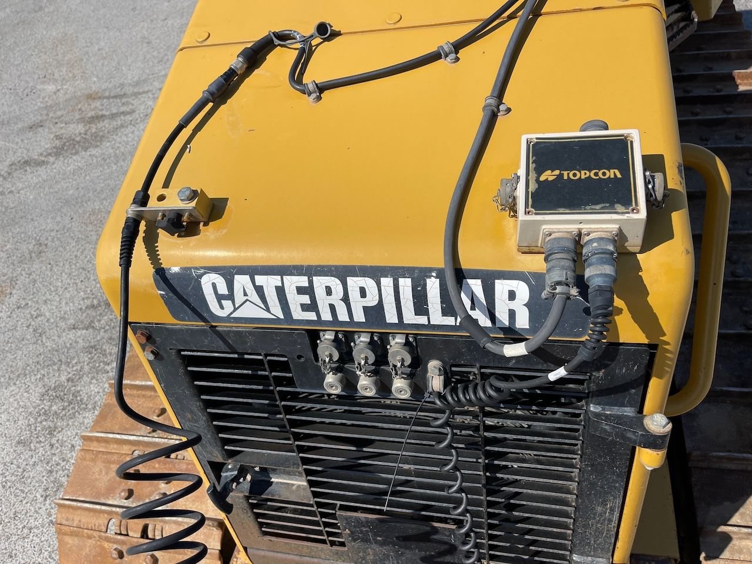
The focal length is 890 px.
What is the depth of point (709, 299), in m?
1.260
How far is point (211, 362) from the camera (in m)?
1.303
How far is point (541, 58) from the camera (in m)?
1.272
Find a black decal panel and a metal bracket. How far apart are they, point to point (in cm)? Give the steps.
Black decal panel: pixel (362, 298), depth ≈ 114.8 cm
Metal bracket: pixel (175, 212), depth ≈ 116.5 cm
Gap in the image plane ≈ 26.8 cm
Depth gap = 116.5 − 114.8 = 1.7 cm
Distance = √(gap in the image plane² + depth gap²) = √(26.8² + 1.7²) = 26.9 cm
